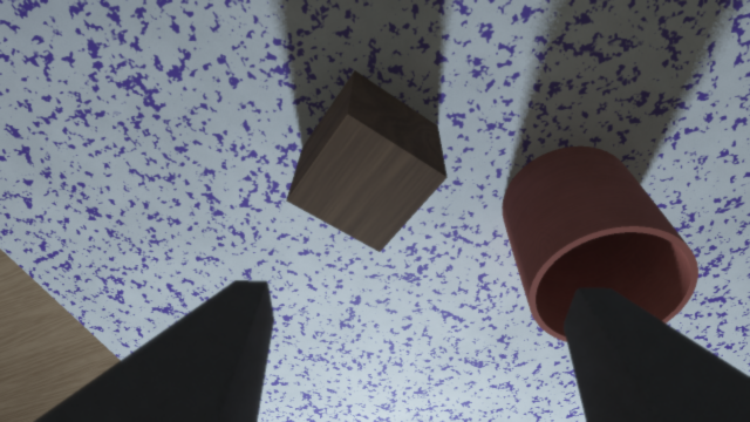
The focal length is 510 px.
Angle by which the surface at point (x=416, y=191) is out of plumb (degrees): 90
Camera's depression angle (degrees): 55
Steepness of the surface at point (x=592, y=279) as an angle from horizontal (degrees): 90
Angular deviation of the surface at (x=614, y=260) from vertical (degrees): 1
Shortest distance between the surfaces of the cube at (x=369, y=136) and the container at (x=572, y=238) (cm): 5.7
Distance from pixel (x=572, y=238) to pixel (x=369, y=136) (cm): 10.5
